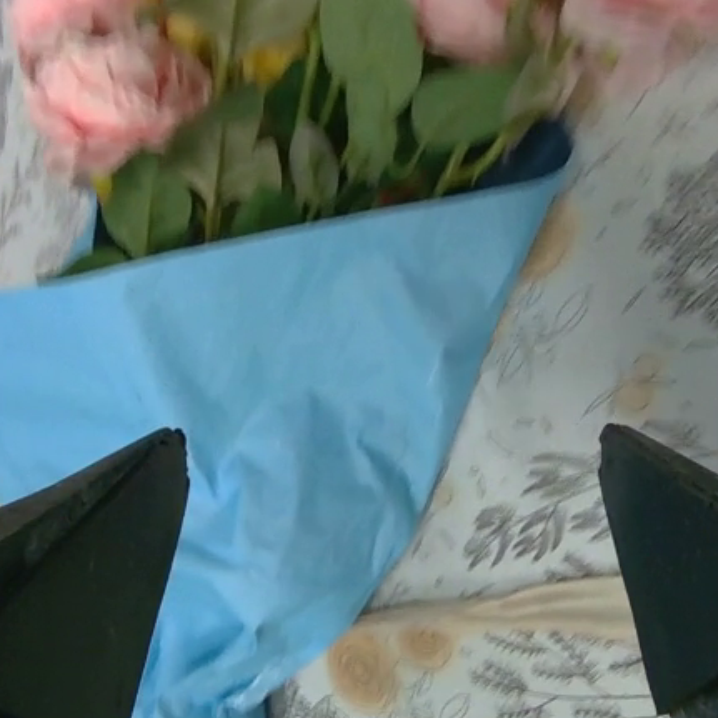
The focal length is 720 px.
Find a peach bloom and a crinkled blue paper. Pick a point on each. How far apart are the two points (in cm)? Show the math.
Peach bloom: pixel (117, 85), depth ≈ 25.3 cm
Crinkled blue paper: pixel (289, 342), depth ≈ 26.0 cm
Offset across the image ≈ 10.8 cm
Depth offset = 26.0 - 25.3 = 0.7 cm
Total distance = sqrt(offset across the image^2 + depth offset^2) = sqrt(10.8^2 + 0.7^2) = 10.8 cm
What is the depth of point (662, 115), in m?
0.234
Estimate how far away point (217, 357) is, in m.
0.258
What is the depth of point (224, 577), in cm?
27.2
